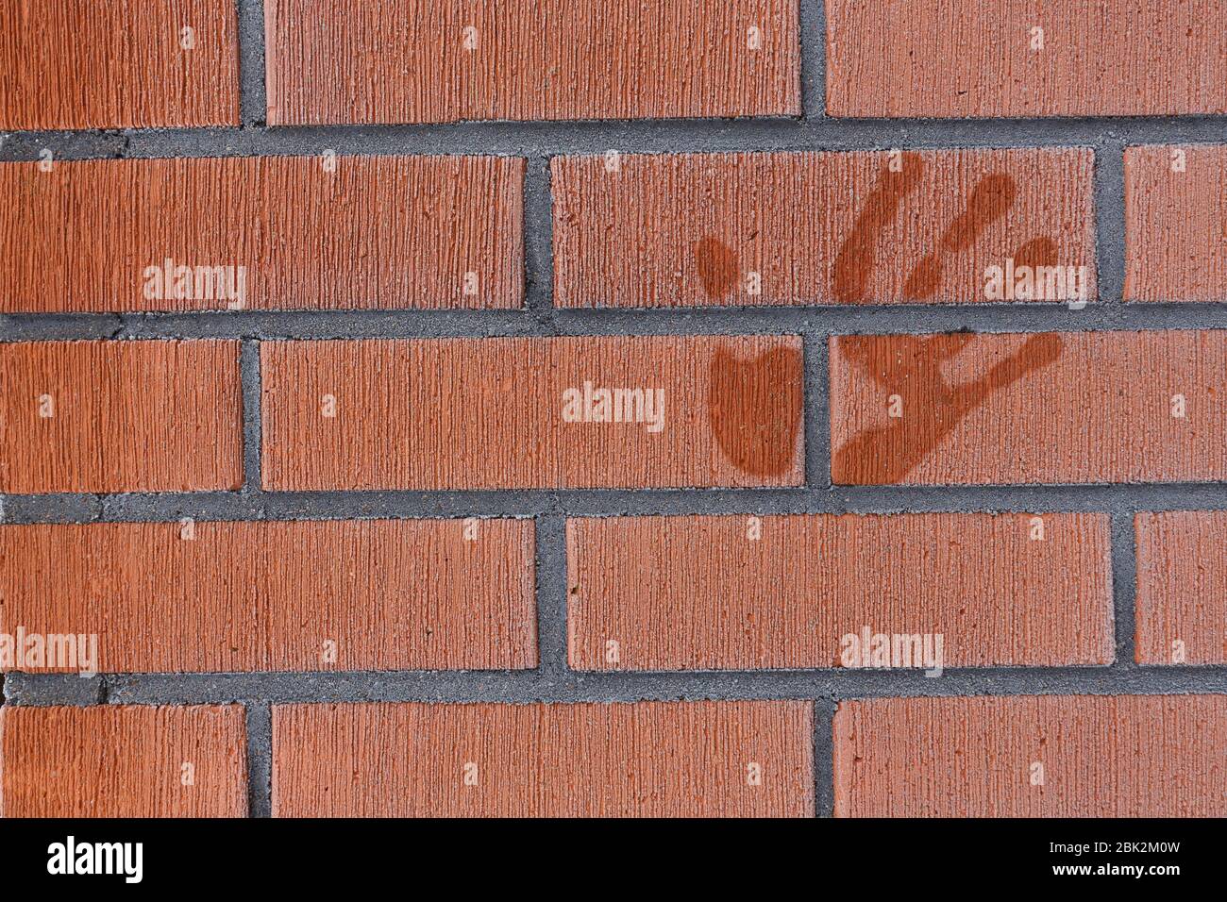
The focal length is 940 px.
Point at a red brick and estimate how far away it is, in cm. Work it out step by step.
Position in the image: (835, 591)
Opposite edges: (567, 594), (1108, 587)
Size in pixels = sqrt((1108 - 567)^2 + (594 - 587)^2) = 541 px
Actual size: about 25.0 cm
Depth = focal length * actual size / size in pixels = 940 * 25.0 / 541 = 43.4 cm
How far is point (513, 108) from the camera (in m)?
0.427
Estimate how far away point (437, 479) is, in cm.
43.2
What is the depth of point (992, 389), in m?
0.427
